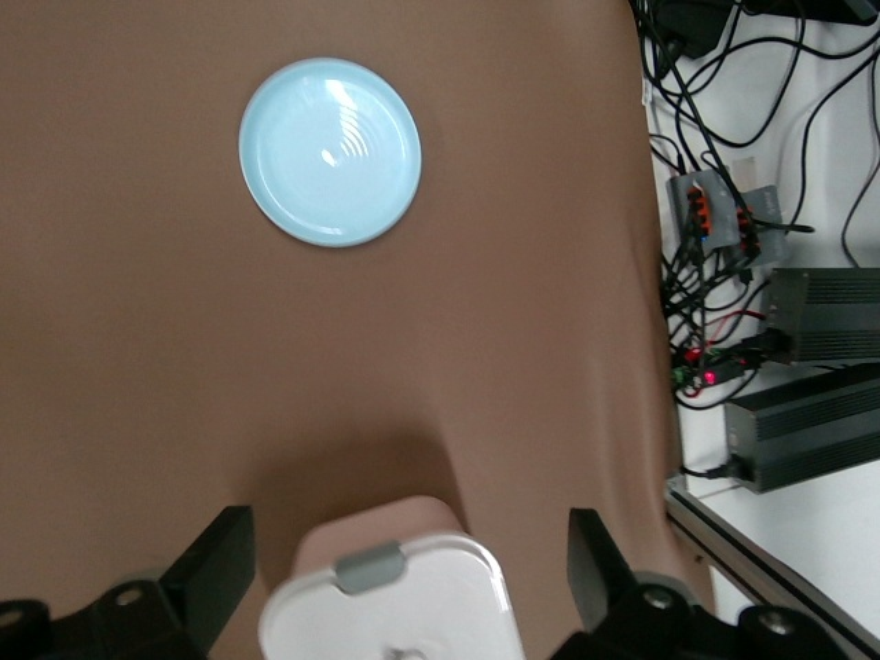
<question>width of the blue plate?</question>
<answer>Around 7.3 in, I'd say.</answer>
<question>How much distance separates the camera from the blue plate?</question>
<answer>It's roughly 22.1 in from the lens.</answer>
